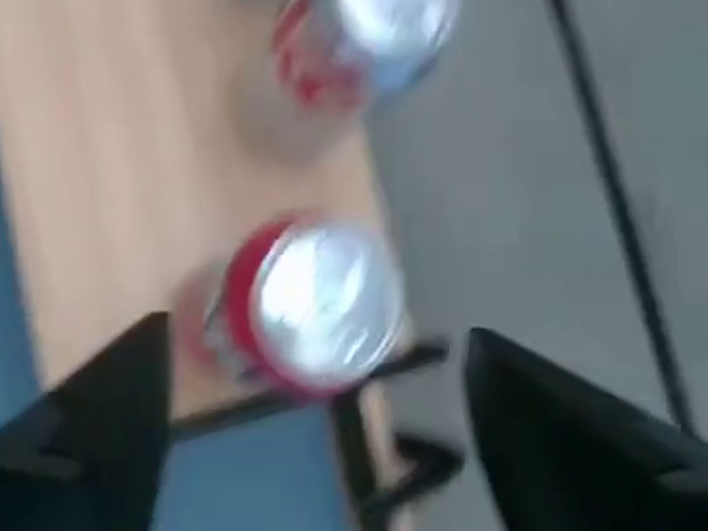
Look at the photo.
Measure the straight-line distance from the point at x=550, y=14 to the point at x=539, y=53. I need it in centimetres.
12.5 cm
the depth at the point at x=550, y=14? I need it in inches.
63.1 in
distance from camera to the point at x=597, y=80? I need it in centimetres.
158.3 cm
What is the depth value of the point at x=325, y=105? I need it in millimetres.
272 mm
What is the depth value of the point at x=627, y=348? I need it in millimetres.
1524 mm
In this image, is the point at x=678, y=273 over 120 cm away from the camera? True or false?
True
